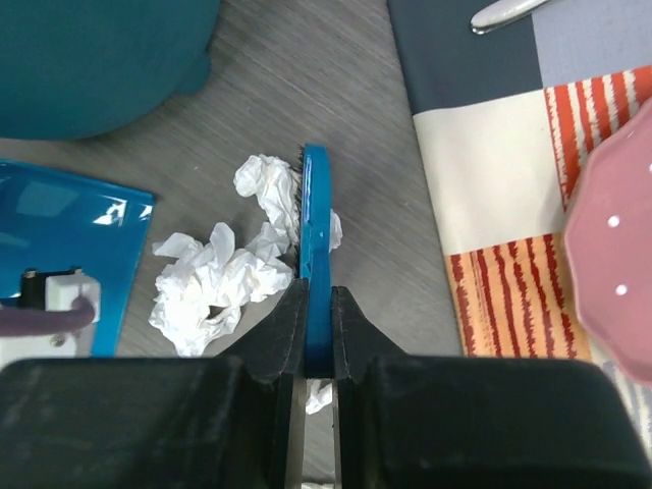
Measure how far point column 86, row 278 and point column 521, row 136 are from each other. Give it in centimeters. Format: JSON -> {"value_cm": 25.9}
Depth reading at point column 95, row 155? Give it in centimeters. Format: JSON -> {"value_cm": 26.4}
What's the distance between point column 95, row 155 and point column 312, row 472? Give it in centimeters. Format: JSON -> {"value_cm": 26.2}
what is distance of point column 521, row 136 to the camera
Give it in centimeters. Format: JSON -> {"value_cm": 25.4}
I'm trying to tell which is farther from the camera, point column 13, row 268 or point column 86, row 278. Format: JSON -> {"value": "point column 13, row 268"}
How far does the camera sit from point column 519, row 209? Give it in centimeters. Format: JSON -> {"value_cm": 25.6}
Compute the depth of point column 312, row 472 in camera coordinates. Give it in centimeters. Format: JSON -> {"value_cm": 27.6}
